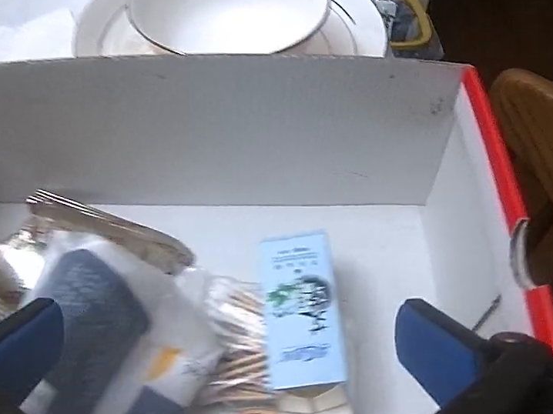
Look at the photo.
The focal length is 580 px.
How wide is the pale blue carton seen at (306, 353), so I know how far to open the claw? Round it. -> About 3 centimetres, judging by the image.
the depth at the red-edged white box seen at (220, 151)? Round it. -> It's 30 centimetres away.
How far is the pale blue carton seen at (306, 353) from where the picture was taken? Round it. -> Close to 21 centimetres.
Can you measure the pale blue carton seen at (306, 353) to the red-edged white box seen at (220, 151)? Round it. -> Somewhere around 12 centimetres.
